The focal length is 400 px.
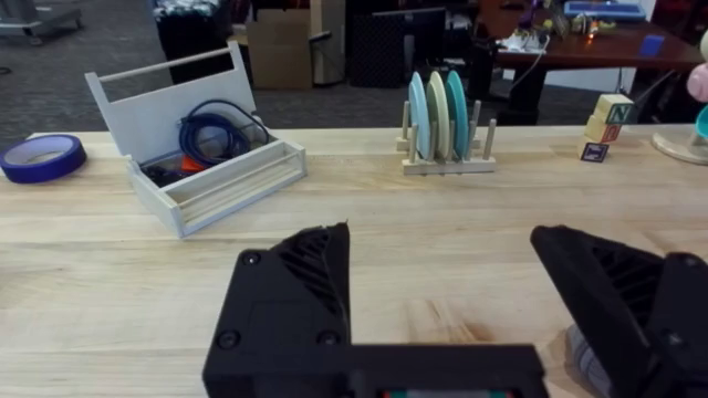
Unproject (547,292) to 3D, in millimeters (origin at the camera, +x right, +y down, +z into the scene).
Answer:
(185, 84, 379)

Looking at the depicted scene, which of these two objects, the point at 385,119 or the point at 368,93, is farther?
the point at 368,93

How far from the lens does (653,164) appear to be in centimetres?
56.7

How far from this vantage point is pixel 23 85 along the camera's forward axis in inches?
129.86

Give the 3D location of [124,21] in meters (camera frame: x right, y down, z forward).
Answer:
(-2.830, -2.270, 5.031)

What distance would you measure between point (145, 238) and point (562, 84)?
3414 millimetres

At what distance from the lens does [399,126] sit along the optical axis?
8.660 ft

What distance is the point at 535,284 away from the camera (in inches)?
15.24

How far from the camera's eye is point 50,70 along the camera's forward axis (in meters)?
3.597

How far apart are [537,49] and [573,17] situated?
363 millimetres

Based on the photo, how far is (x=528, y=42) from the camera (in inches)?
53.31

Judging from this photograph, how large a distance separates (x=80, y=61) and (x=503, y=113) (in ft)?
13.087

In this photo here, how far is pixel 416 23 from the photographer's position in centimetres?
298.7

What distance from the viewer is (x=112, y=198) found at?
505 mm

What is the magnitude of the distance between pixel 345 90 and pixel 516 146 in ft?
8.763

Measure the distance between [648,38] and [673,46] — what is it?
0.172m

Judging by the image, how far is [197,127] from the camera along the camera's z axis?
0.508 meters

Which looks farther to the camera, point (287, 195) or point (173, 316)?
point (287, 195)

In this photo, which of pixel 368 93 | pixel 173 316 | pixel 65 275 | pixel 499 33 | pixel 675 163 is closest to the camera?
pixel 173 316

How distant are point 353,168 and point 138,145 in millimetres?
269

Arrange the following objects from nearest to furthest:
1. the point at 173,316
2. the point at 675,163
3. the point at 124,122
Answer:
the point at 173,316 → the point at 124,122 → the point at 675,163

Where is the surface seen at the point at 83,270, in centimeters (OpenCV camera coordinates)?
(-26.9, 6.8, 40.5)

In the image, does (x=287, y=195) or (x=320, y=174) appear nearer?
(x=287, y=195)
